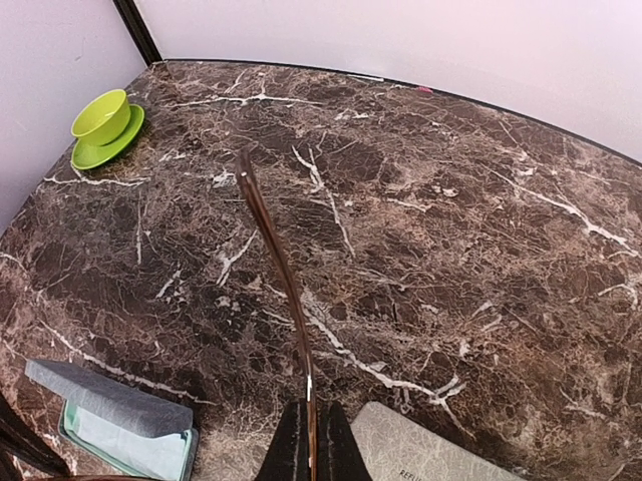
**Which is the more faraway one, the surface at x=334, y=465 or the surface at x=536, y=301?**
surface at x=536, y=301

**which one is more distant the surface at x=96, y=359 or the surface at x=519, y=365**
surface at x=96, y=359

**Find the distance between the surface at x=337, y=255 and the camera. I need it in cm. Just the number.**
32.8

**farther from camera: the surface at x=175, y=52 than the surface at x=263, y=330? Answer yes or no.**
Yes.

